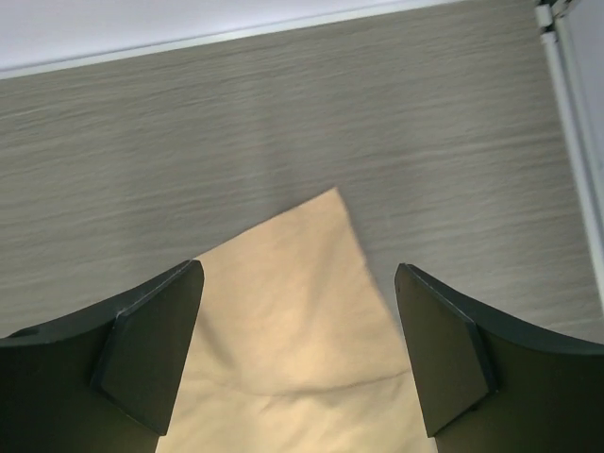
What's the distance from my viewpoint to the surface at 461,274?
About 337 mm
the camera and the surface at 338,209 more than 250 mm apart?
Yes
Depth reading at the surface at 204,342?
About 338 mm
How far into the scene is the surface at 516,275, counting from the camera?
About 335 mm
Not the pixel distance, the real one: how far is the surface at 307,292 from the surface at 103,92?
About 279 mm
Please determine how far apart the surface at 516,275 and the surface at 404,68 are.
About 221 mm
How far back from the lens is the surface at 404,68?
About 354 mm
